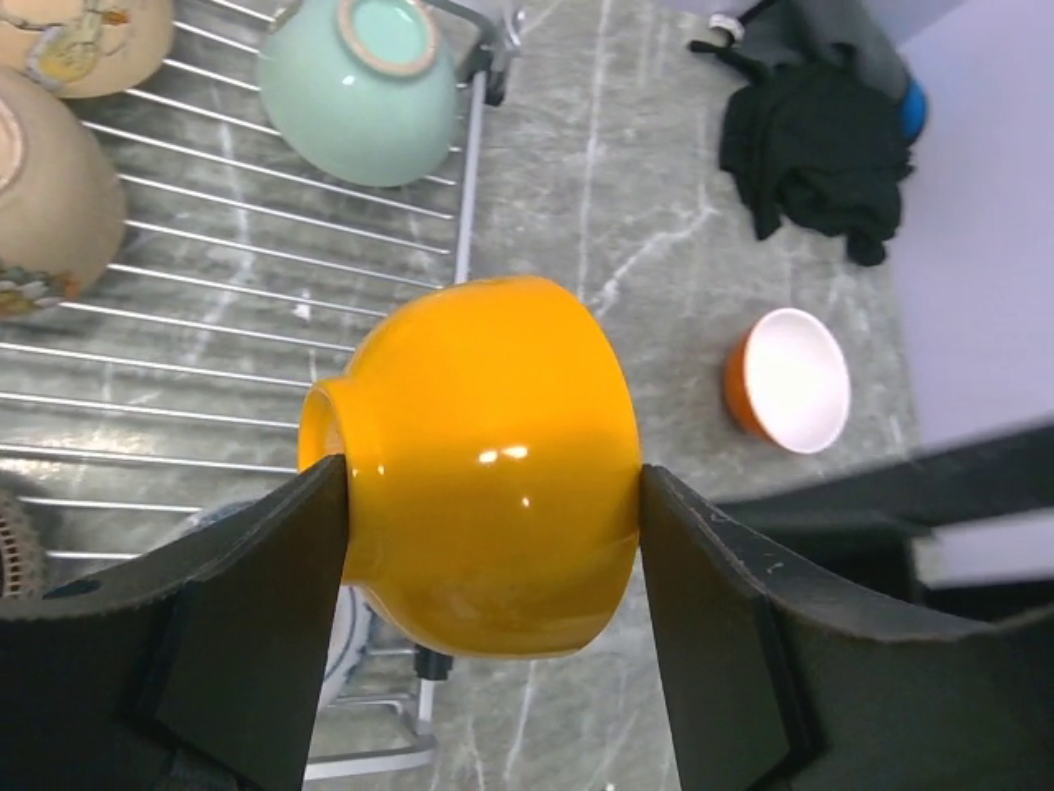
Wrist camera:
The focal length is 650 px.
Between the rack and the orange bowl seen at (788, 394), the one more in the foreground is the rack.
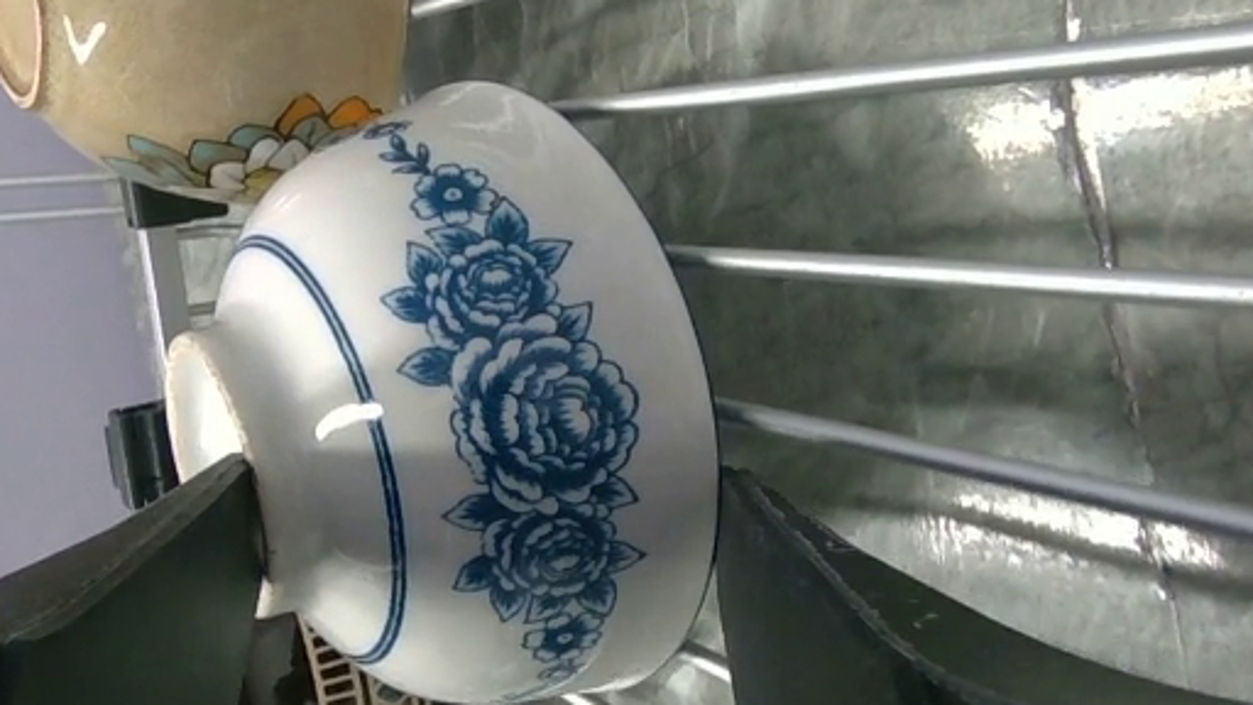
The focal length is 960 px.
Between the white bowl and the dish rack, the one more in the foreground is the white bowl.
